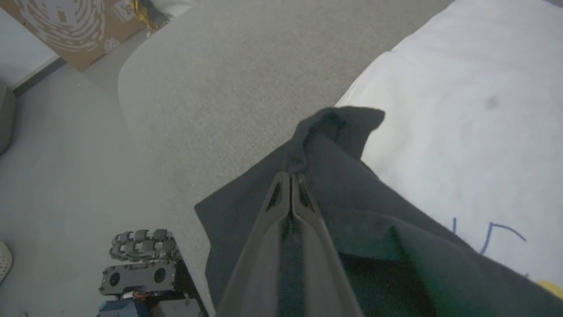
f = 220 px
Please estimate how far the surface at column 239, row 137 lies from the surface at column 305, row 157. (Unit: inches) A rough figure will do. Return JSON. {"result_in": 3}
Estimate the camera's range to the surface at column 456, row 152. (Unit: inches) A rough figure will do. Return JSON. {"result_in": 5}
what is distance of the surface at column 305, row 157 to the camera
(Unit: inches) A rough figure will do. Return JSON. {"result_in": 6}
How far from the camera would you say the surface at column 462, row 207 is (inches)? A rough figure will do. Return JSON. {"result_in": 5}
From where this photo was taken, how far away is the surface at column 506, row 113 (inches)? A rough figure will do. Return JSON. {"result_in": 5}
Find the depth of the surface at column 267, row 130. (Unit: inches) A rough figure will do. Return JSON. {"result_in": 8}
